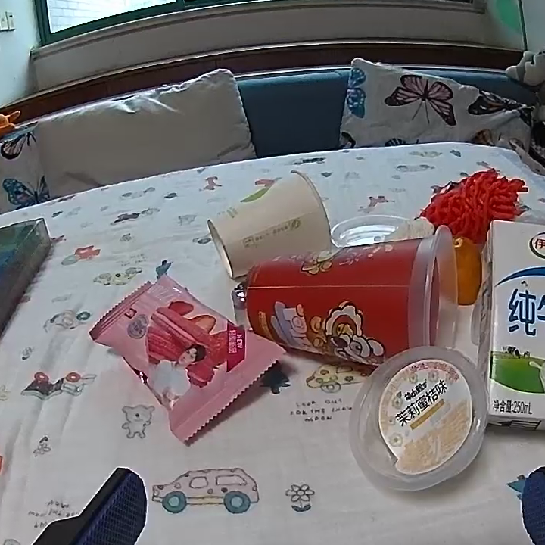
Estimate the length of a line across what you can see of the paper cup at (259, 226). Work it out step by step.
Physical size ~ 9.0 cm
Edges: (213, 242), (323, 206)
Size in the image = sqrt((323 - 213)**2 + (242 - 206)**2) = 116 px
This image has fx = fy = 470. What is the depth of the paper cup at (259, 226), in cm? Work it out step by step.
Depth = focal length * physical size / size in the image = 470 * 9.0 / 116 = 36.5 cm
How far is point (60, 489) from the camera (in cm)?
21.7
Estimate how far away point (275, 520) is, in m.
0.21
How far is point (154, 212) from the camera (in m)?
0.51
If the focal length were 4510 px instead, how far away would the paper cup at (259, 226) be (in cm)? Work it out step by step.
Depth = focal length * physical size / size in the image = 4510 * 9.0 / 116 = 349.9 cm
